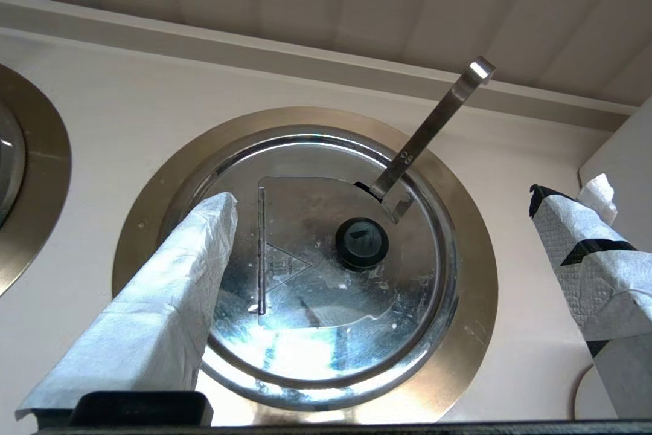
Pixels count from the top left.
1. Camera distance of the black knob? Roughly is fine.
0.32 m.
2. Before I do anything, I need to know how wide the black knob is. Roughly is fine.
0.04 m.
